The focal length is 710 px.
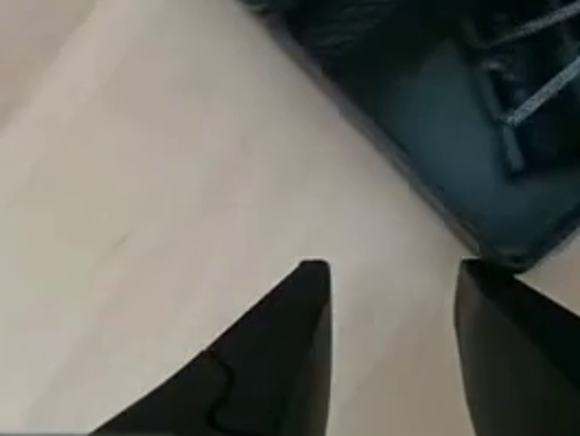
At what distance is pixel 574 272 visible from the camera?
127mm

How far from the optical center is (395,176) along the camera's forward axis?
136mm

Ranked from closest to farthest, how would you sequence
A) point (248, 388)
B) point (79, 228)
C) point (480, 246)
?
point (248, 388)
point (480, 246)
point (79, 228)

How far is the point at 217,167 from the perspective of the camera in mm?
144

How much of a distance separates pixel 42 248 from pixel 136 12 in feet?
0.178

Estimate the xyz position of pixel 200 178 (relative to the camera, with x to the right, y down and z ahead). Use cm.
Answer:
(-1.8, -0.8, 14.5)

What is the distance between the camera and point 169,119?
0.484 ft

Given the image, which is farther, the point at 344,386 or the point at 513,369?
the point at 344,386

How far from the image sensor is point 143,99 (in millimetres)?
149

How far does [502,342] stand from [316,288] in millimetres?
24

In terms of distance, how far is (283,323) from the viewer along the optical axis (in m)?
0.082

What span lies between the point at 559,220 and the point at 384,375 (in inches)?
1.67

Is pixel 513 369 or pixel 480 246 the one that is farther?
pixel 480 246

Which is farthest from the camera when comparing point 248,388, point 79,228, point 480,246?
point 79,228

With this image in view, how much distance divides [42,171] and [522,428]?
0.112 metres

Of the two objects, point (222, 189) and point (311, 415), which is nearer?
point (311, 415)

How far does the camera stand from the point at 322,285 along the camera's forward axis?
9.5cm

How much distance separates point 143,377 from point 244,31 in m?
0.073

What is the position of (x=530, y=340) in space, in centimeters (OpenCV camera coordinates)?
(2.6, 1.3, 7.6)

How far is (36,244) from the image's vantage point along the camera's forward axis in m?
0.151

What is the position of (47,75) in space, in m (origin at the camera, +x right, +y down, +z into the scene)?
(-0.053, -0.031, 0.155)

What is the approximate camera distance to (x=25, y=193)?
153 millimetres
